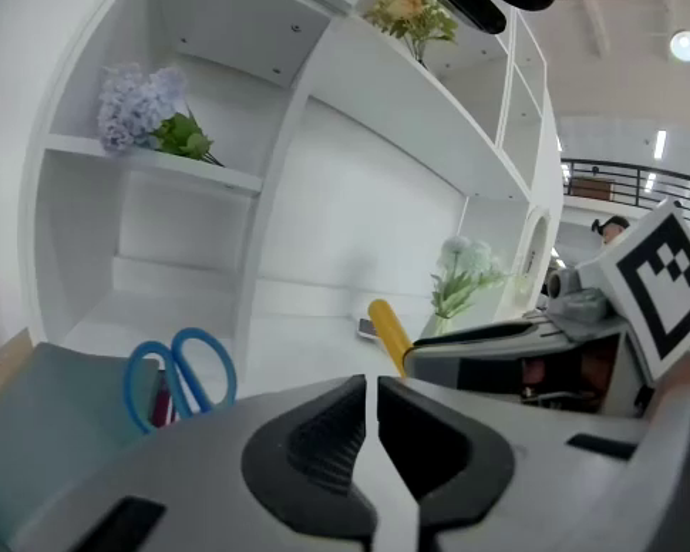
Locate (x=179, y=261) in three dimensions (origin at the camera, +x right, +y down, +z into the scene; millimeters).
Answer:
(-342, -28, 398)

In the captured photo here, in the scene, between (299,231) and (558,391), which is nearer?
(558,391)

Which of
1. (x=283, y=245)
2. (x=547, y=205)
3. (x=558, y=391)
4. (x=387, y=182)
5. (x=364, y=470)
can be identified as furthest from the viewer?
(x=547, y=205)

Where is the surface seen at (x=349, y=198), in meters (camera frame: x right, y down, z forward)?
(0.008, -0.197, 0.527)

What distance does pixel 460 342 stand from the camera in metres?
0.148

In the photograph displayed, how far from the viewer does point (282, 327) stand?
17.87 inches

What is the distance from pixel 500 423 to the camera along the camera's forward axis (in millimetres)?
48

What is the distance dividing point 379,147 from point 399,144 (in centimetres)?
5.8

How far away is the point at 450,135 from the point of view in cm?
38.3

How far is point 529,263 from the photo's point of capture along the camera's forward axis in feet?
4.436

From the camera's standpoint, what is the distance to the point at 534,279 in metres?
1.323

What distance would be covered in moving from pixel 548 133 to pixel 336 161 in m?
1.817

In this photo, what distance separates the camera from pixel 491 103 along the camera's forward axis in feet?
1.197

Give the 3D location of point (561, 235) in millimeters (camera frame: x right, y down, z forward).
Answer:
(4277, -801, 2990)

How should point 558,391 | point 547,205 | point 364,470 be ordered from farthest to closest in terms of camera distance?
point 547,205, point 364,470, point 558,391

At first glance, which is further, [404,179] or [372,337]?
[404,179]

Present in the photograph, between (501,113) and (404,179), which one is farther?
(404,179)

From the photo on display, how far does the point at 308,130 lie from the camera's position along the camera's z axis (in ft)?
1.407

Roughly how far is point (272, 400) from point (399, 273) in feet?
2.081

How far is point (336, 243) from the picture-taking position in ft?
1.797

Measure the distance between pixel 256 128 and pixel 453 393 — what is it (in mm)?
510

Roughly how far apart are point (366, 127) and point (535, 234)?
1.669 m

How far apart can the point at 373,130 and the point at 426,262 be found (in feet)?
1.512
